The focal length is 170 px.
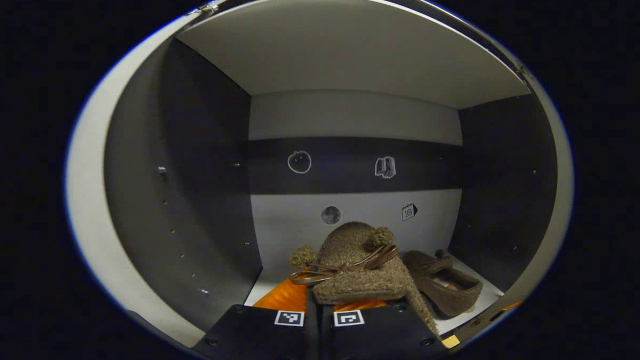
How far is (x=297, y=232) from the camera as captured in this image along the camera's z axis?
0.320 meters

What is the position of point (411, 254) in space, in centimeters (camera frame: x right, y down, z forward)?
(19.8, 18.0, 29.4)

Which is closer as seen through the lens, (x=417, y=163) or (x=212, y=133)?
(x=212, y=133)

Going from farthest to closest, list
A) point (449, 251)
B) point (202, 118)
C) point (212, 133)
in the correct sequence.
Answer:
1. point (449, 251)
2. point (212, 133)
3. point (202, 118)

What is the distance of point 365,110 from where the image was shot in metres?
0.290

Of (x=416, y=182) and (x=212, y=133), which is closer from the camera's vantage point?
(x=212, y=133)

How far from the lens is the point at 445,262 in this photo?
19.9 cm

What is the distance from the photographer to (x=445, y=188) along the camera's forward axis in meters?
0.305

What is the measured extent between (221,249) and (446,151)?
467mm

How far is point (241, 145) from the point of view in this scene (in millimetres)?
277

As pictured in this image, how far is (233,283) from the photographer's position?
7.67 inches

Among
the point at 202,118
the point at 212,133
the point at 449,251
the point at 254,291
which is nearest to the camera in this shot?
the point at 202,118

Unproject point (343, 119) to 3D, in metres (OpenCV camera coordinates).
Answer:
(0.043, -0.126, 0.292)

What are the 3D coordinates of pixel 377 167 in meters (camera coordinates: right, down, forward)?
(0.107, -0.027, 0.300)

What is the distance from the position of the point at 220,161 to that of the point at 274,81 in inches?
7.27

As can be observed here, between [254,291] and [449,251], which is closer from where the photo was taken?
[254,291]

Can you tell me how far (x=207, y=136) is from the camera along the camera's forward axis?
0.173m

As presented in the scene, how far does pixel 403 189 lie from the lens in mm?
305

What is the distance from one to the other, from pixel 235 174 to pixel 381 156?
25.9 cm

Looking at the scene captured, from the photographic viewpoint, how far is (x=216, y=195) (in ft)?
0.649

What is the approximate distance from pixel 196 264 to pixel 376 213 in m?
0.310

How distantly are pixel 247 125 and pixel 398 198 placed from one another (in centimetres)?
33.7

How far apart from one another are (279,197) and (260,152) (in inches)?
4.04
